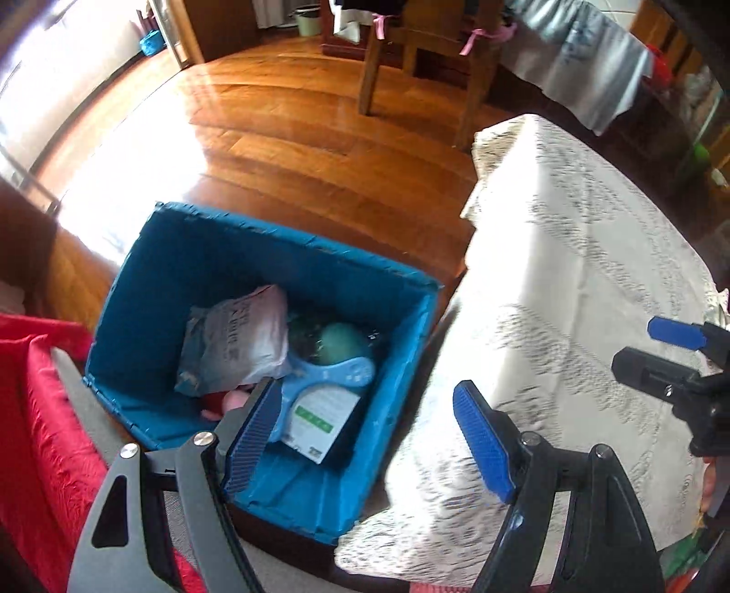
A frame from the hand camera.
Q1. Which one is closer up, the surface at column 385, row 428 or the surface at column 599, row 363?
A1. Comparing the surface at column 385, row 428 with the surface at column 599, row 363, the nearer to the camera is the surface at column 599, row 363.

Q2. Judging from the image, how far is the surface at column 387, row 476 from the surface at column 212, row 213 in millimetres? A rough figure will do.
A2. The surface at column 212, row 213 lies at a distance from the surface at column 387, row 476 of about 487 millimeters.

Q3. Does the surface at column 314, row 382 fall at a range of less than 300 millimeters from the camera? (Y/N)
A3. N

Q4. From where this photo was taken, how far away is the surface at column 387, row 476 in millimetres? A rough figure will do.
A4. From the look of it, the surface at column 387, row 476 is 320 millimeters from the camera.

Q5. Is the surface at column 478, row 90 or is the surface at column 212, row 213 the farther one from the camera?
A5. Between the surface at column 478, row 90 and the surface at column 212, row 213, the one lying at greater depth is the surface at column 478, row 90.

Q6. What distance is the surface at column 539, row 144 from the camera at in millimetres? A rough figure will do.
A6. Along the camera's viewing axis, the surface at column 539, row 144 is 259 millimeters out.

Q7. what is distance between the surface at column 478, row 90 and the surface at column 599, row 363
I need it in millimetres. A rough figure will do.
A7. As the crow flies, the surface at column 478, row 90 to the surface at column 599, row 363 is 851 millimeters.

